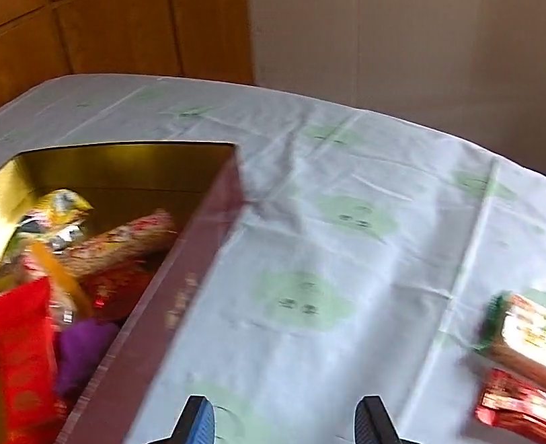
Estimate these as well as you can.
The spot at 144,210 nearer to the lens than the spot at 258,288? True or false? False.
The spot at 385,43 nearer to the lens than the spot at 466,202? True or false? False.
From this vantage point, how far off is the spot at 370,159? 0.392 meters.
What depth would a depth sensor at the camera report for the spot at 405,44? 1.202 meters.
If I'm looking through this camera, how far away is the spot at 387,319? 0.249 meters.
